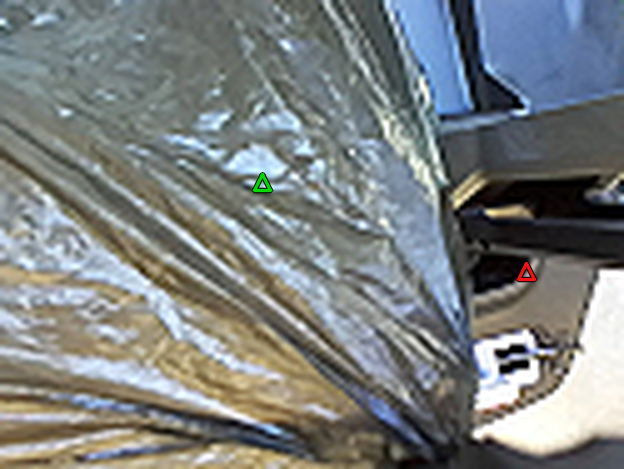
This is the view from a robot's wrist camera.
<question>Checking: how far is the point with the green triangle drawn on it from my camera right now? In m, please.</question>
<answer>0.135m</answer>
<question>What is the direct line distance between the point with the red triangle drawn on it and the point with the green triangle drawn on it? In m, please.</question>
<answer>0.402m</answer>
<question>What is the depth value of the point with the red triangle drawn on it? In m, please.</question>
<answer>0.455m</answer>
